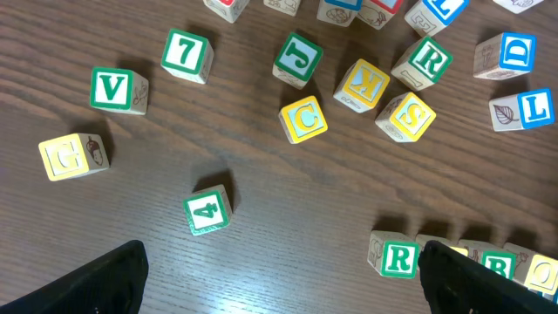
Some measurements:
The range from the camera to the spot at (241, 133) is 25 cm.
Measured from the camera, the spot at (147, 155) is 24 cm away.
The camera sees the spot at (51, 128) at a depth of 24 cm.
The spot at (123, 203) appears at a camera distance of 24 cm.
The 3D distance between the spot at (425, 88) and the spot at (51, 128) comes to 33 cm.
